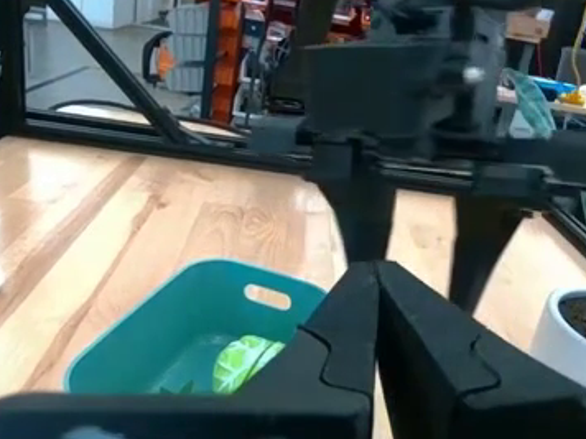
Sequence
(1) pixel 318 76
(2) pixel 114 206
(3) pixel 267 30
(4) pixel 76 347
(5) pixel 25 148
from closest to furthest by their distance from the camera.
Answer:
(1) pixel 318 76, (4) pixel 76 347, (2) pixel 114 206, (5) pixel 25 148, (3) pixel 267 30

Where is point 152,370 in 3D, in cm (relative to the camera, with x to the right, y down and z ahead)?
(-8.4, 9.1, 33.3)

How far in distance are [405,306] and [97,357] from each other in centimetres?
23.9

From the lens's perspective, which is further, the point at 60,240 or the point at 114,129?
the point at 114,129

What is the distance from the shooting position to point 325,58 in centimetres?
21.0

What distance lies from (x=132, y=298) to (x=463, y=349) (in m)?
0.376

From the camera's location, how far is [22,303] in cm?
38.9

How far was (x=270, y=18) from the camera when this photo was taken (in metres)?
2.158

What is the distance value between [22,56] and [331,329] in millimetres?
717

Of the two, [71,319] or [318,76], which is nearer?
[318,76]

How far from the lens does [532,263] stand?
1.795 ft

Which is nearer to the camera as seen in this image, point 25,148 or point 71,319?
point 71,319

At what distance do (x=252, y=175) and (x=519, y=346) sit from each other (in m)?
0.384

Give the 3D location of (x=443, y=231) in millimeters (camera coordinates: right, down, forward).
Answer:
(171, 13, 597)

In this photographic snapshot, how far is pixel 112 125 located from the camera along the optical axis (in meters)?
0.717

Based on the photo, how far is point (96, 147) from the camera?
2.290 feet

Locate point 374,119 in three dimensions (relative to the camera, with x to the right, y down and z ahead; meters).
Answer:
(0.032, -0.040, 0.208)

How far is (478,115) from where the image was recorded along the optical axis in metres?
0.227

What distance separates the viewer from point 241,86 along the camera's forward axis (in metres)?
2.523

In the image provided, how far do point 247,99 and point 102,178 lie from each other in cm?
189.4

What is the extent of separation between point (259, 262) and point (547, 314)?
0.840ft

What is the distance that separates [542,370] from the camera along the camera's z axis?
6.2cm

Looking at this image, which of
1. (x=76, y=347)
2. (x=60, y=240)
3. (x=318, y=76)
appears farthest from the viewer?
(x=60, y=240)
